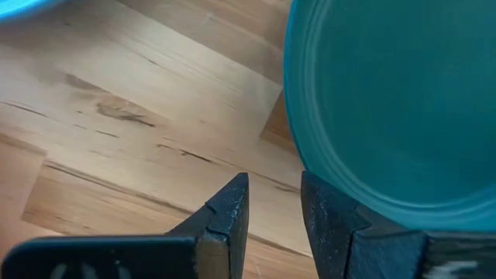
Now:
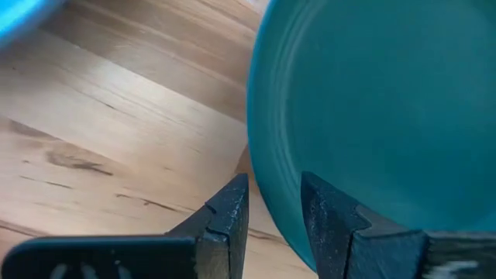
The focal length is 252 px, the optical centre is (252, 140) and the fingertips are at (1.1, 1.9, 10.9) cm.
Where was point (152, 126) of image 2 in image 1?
[190, 82]
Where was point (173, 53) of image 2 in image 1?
[210, 12]
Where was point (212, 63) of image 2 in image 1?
[246, 24]
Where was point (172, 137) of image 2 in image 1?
[208, 93]
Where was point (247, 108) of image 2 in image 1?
[283, 72]
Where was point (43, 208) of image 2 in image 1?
[94, 155]
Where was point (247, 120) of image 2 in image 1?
[283, 83]
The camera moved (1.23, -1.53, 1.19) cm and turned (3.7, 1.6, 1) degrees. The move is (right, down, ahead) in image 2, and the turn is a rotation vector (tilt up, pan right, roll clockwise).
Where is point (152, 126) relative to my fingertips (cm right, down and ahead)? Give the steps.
In image 1: (190, 82)
Lens distortion: small
Without the rotation = (190, 82) rotated by (-3.7, -1.6, -1) degrees = (182, 100)
Shift in x = 182 - 152 = 30 px
Pixels from centre = 182 - 252 = -70 px
Depth = (focal length * move right - pixels from centre * move ahead) / shift = (252 * 1.23 - (-70) * 1.19) / 30 = (309.96 - (-83.3)) / 30 = 393.26 / 30 = 13.1 cm
Right of the camera = (x - centre x) * depth / focal length = (152 - 252) * 13.1 / 252 = -5.2 cm
Down from the camera = (y - centre y) * depth / focal length = (126 - 140) * 13.1 / 252 = -0.7 cm
Offset = (right, down, depth) - fingertips = (-5.2, -0.7, 13.1) - (1.1, 1.9, 10.9) = (-6.3, -2.6, 2.2) cm
If I closed now, would that point be between the fingertips? no
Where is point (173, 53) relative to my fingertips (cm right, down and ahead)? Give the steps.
In image 1: (210, 12)
Lens distortion: small
Without the rotation = (210, 12) rotated by (-3.7, -1.6, -1) degrees = (202, 32)
Shift in x = 202 - 173 = 29 px
Pixels from centre = 202 - 252 = -50 px
Depth = (focal length * move right - pixels from centre * move ahead) / shift = (252 * 1.23 - (-50) * 1.19) / 29 = (309.96 - (-59.5)) / 29 = 369.46 / 29 = 12.7 cm
Right of the camera = (x - centre x) * depth / focal length = (173 - 252) * 12.7 / 252 = -4.0 cm
Down from the camera = (y - centre y) * depth / focal length = (53 - 140) * 12.7 / 252 = -4.4 cm
Offset = (right, down, depth) - fingertips = (-4.0, -4.4, 12.7) - (1.1, 1.9, 10.9) = (-5.1, -6.3, 1.8) cm
If I closed now, would that point be between the fingertips? no
